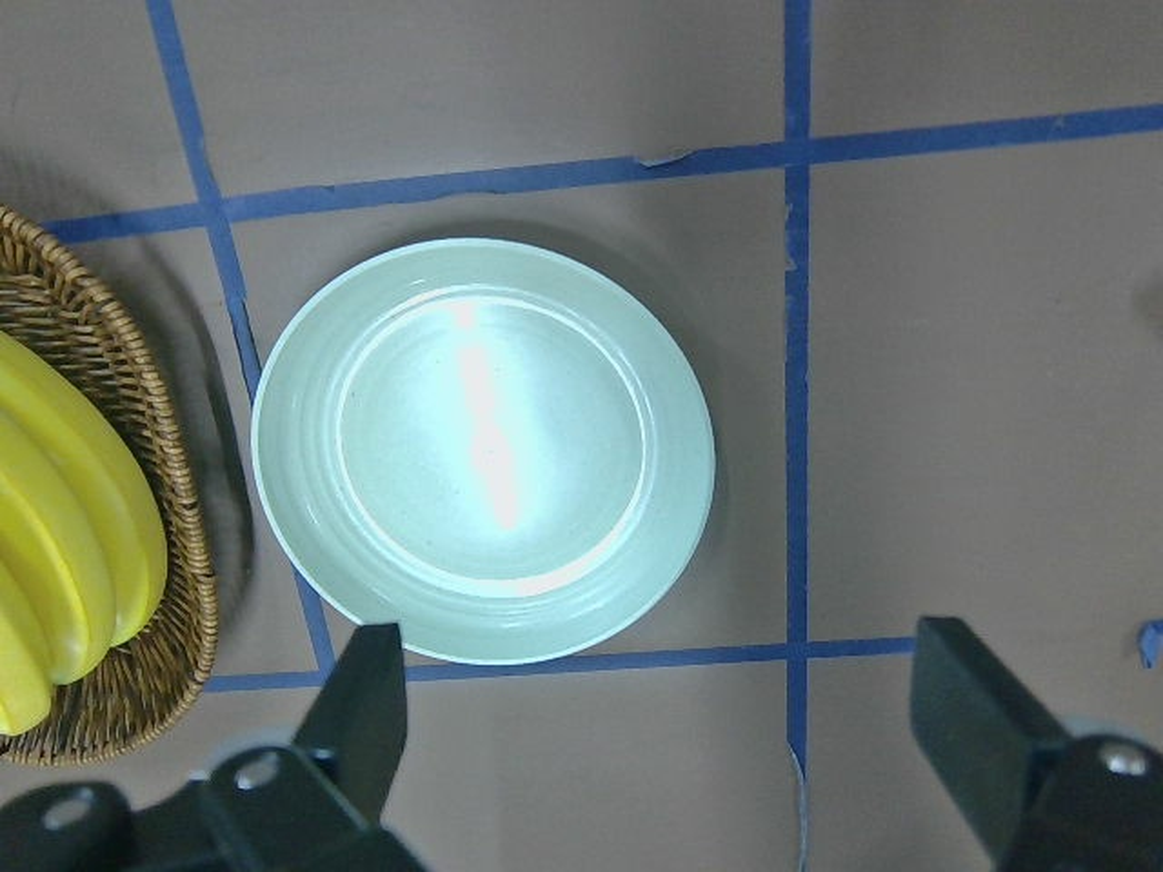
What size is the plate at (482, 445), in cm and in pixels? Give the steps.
Real size ≈ 19.5 cm
Edges: (253, 451), (713, 451)
Apparent size = 713 - 253 = 460 px
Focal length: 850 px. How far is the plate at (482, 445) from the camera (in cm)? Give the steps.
Distance from the camera = focal length * real size / apparent size = 850 * 19.5 / 460 = 36.0 cm
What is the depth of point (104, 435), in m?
0.359
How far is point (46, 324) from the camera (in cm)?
36.4
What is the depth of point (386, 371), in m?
0.365
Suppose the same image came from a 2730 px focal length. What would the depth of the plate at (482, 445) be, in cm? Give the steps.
Distance from the camera = focal length * real size / apparent size = 2730 * 19.5 / 460 = 115.7 cm
